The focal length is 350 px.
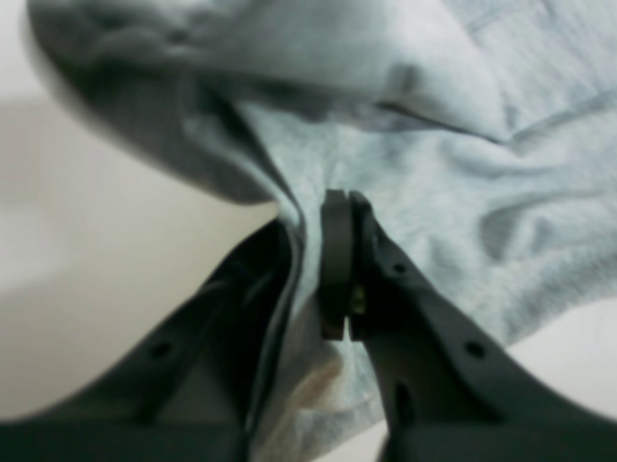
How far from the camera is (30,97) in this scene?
198mm

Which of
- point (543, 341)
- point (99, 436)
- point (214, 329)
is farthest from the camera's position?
point (543, 341)

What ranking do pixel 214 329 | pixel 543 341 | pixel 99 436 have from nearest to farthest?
pixel 99 436
pixel 214 329
pixel 543 341

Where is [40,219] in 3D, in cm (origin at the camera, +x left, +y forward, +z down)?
(15.4, 20.7, -0.7)

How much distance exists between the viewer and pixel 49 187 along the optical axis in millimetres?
203

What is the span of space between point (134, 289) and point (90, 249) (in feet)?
0.110

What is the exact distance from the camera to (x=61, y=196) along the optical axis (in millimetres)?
203

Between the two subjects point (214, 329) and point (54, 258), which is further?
point (54, 258)

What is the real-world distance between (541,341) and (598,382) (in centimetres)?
3.8

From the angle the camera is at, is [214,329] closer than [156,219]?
Yes

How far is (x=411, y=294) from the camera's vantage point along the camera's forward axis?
7.5 centimetres

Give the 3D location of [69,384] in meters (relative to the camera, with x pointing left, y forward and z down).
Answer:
(0.149, 0.221, 0.095)

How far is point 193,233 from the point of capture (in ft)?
0.638

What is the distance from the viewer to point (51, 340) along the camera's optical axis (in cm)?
21.7

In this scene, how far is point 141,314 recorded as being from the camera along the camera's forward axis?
0.207 metres

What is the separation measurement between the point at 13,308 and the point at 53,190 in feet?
0.260

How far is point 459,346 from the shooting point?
0.061 meters

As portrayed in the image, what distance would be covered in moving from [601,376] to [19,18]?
37.0 centimetres

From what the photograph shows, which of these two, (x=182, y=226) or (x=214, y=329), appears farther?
(x=182, y=226)

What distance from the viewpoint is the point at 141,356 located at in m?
0.063

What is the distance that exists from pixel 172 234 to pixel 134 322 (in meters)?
0.060

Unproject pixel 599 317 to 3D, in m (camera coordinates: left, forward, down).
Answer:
(-0.153, 0.176, 0.046)

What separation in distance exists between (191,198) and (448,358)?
0.533ft
